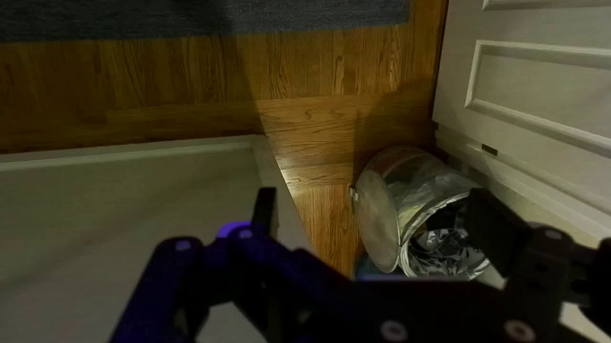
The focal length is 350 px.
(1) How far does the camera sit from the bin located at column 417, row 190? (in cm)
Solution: roughly 135.3 centimeters
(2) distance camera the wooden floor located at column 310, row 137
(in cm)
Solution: roughly 159.3 centimeters
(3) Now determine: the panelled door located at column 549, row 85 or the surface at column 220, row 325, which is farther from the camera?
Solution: the panelled door located at column 549, row 85
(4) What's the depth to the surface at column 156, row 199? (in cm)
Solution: roughly 98.4 centimeters
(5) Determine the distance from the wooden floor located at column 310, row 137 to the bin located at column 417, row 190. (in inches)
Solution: roughly 20.7 inches
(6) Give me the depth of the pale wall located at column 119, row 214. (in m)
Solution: roughly 0.904 meters
